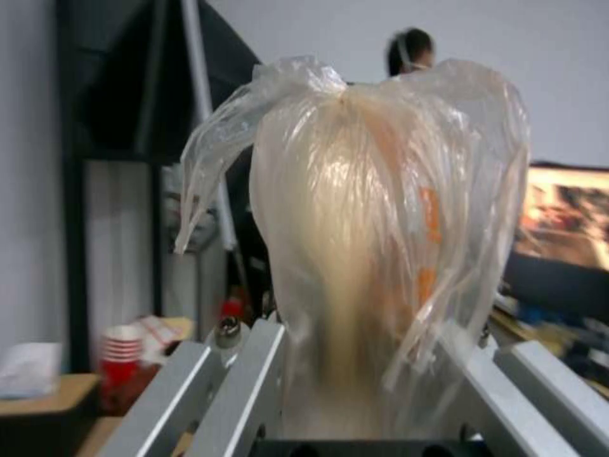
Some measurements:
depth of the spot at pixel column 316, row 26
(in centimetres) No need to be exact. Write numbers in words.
Two hundred thirty centimetres

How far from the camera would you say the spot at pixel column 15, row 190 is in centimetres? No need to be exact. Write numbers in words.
Sixty-four centimetres

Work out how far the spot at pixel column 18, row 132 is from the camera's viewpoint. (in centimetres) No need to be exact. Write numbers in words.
Sixty-four centimetres

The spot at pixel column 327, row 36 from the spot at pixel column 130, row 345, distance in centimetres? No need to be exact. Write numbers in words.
Two hundred four centimetres

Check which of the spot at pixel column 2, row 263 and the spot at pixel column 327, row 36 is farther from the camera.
The spot at pixel column 327, row 36

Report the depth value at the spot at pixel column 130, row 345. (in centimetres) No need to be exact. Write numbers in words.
Ninety-seven centimetres

